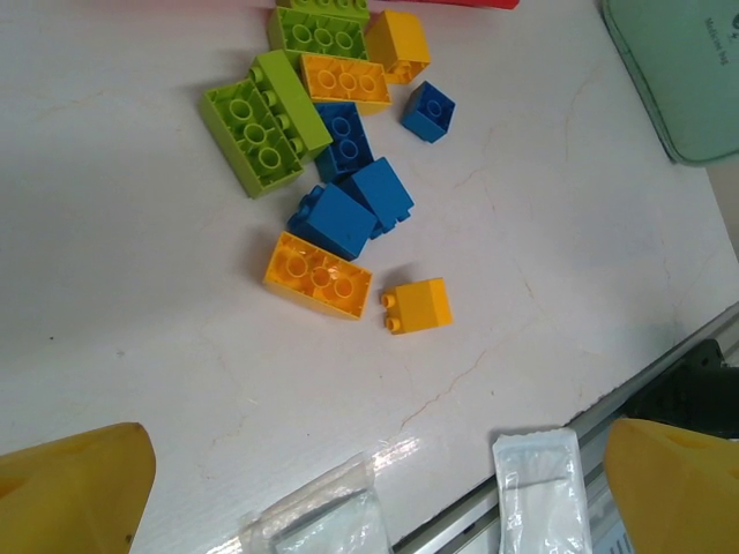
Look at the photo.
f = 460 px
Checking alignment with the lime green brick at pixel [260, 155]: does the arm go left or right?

Left.

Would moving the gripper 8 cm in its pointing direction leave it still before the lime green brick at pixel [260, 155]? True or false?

True.

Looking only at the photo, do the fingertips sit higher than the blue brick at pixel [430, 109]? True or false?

False.

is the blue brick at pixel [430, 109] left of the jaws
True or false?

False.

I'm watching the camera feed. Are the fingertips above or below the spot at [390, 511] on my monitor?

Above.

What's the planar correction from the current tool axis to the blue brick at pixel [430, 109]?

4.3 cm to the right, 3.7 cm up.

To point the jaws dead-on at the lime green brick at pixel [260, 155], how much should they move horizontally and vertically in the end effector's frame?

6.6 cm to the left, 2.2 cm up.

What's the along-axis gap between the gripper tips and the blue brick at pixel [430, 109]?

Around 30.3 cm.

